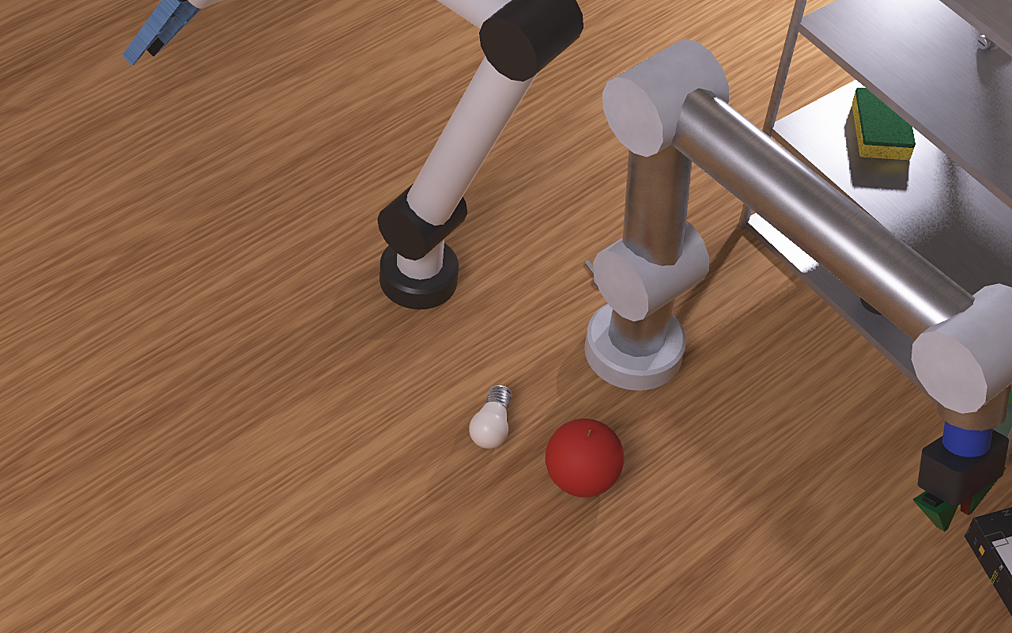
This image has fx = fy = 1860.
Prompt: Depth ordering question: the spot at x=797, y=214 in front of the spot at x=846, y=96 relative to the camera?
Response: yes

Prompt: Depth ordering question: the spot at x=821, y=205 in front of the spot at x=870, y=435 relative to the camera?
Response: yes

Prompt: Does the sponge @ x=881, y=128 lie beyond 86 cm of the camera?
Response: yes

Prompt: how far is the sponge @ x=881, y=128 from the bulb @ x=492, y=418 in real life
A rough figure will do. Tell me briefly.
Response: Looks like 56 cm.

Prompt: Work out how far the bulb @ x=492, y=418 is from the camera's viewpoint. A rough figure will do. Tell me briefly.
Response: Depth: 201 cm.

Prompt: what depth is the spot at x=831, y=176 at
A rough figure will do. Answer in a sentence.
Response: I'd say 211 cm.

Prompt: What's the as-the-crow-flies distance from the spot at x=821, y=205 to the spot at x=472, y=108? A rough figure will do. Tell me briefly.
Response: Around 37 cm.

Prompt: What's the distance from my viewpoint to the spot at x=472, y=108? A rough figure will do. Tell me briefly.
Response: Roughly 188 cm from the viewpoint.

